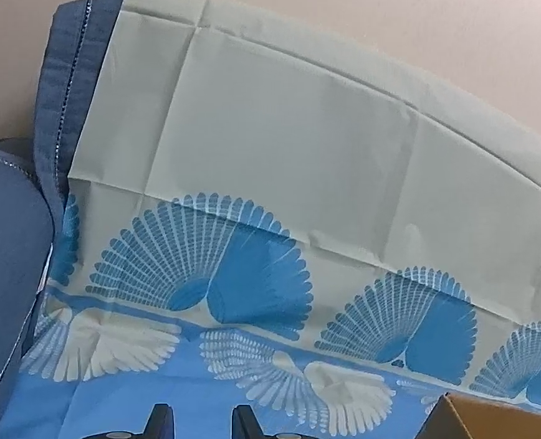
What's the depth of the spot at pixel (179, 345) in this frame, in mm? No need to be exact. Digits only. 532
Find the depth of the spot at pixel (324, 9). In mm, please. No need to be exact. Digits only. 689
Tell me if the spot at pixel (363, 20) is beyond 300 millimeters from the camera. (yes/no) Yes.
Is the spot at pixel (459, 192) in excess of 1000 millimeters from the lens? (yes/no) No.
Which of these two is further from the camera: the spot at pixel (277, 64), the spot at pixel (484, 208)? spot at pixel (484, 208)
What distance is the spot at pixel (493, 207) from the camera at, in mm? No need to be exact. Digits only. 643
Tell me how far it is between the spot at pixel (484, 208) and the spot at pixel (277, 64). In mm, please. No need to be exact. Digits only. 358
